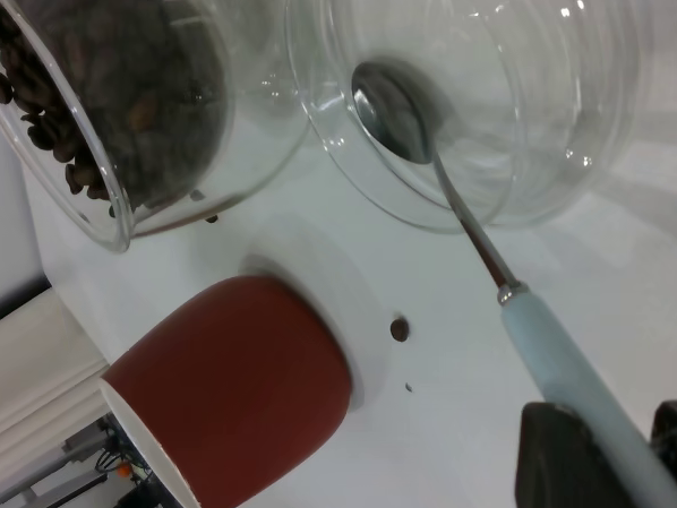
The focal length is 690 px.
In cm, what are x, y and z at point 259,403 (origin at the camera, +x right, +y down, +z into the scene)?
(-3.2, 6.2, 28.3)

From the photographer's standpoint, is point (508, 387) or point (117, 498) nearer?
point (508, 387)

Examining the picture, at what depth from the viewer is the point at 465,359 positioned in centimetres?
23.7

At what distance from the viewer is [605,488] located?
9.3 centimetres

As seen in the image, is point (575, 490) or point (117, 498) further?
point (117, 498)

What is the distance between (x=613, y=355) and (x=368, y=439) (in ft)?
0.605

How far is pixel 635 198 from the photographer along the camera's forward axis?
152 millimetres

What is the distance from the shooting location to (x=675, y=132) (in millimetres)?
137

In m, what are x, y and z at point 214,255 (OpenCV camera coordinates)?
(-0.066, 0.001, 0.367)

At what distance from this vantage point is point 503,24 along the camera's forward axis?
0.153 metres

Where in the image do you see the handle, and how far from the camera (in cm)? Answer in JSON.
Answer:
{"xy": [573, 385], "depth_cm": 11.1}

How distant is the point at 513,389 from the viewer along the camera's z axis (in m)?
0.226

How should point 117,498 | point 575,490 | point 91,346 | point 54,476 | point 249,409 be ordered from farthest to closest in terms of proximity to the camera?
point 117,498 → point 54,476 → point 91,346 → point 249,409 → point 575,490

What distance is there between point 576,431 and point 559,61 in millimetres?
80

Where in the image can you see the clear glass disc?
(526,180)

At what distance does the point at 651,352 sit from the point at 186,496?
0.221 metres

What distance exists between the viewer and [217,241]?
0.353 metres

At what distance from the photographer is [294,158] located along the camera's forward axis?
0.251 m

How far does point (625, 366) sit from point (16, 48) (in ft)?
0.577
